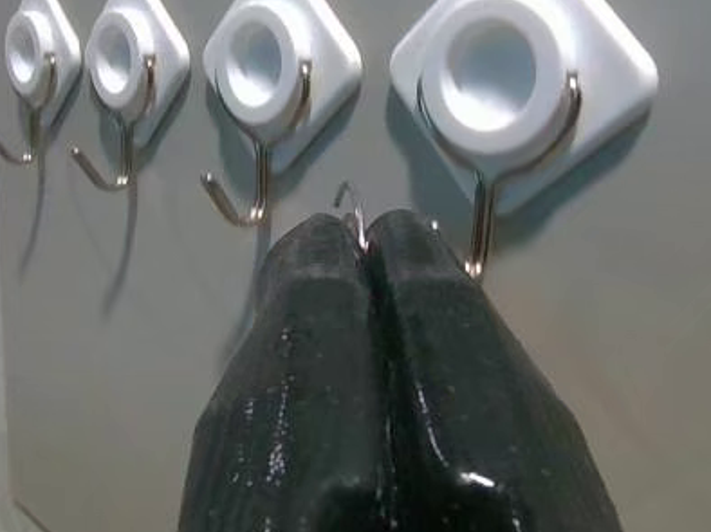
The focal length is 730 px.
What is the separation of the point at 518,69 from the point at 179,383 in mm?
138

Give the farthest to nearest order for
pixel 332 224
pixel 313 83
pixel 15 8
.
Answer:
pixel 15 8 > pixel 313 83 > pixel 332 224

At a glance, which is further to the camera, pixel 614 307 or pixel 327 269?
pixel 614 307

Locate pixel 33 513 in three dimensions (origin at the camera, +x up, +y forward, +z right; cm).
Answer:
(-10.2, 30.3, -13.3)

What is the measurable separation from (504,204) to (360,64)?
44 millimetres

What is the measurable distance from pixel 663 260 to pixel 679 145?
1.8 centimetres

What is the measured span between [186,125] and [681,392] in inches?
5.24

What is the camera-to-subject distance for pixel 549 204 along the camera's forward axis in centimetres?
12.9

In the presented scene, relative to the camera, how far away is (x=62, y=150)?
0.784ft

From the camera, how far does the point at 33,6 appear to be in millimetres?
230

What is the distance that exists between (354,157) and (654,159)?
0.062 m

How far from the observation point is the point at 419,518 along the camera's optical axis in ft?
0.207

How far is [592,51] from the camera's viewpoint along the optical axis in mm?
118

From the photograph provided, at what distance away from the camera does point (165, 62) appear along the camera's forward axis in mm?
192

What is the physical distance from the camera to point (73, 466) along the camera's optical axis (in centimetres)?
27.1

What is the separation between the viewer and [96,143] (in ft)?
0.732

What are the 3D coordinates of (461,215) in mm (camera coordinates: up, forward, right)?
(10, 142, 20)

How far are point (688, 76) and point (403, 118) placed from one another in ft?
0.179

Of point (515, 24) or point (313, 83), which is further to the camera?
point (313, 83)

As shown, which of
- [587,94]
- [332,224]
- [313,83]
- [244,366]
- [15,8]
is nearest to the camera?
[244,366]

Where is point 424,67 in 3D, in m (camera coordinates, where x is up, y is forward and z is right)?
(0.037, 0.135, 0.013)

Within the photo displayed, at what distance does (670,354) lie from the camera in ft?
0.399

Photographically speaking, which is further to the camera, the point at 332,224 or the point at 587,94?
the point at 587,94
